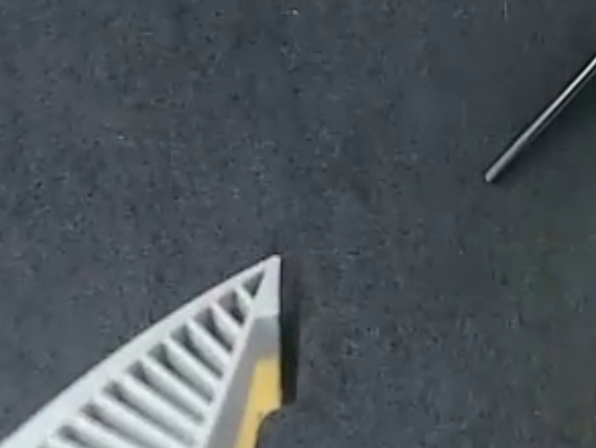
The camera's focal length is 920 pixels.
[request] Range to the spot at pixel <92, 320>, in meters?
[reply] The depth is 0.217 meters.
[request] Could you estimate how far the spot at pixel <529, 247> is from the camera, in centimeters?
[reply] Somewhere near 19.4 centimeters.
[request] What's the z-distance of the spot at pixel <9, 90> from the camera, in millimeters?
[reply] 216 millimeters.
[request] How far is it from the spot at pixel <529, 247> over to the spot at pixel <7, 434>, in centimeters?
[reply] Straight line: 12.8 centimeters.
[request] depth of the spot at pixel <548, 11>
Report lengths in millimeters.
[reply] Estimated at 188 millimeters.
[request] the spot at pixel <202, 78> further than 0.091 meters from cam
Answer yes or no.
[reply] yes
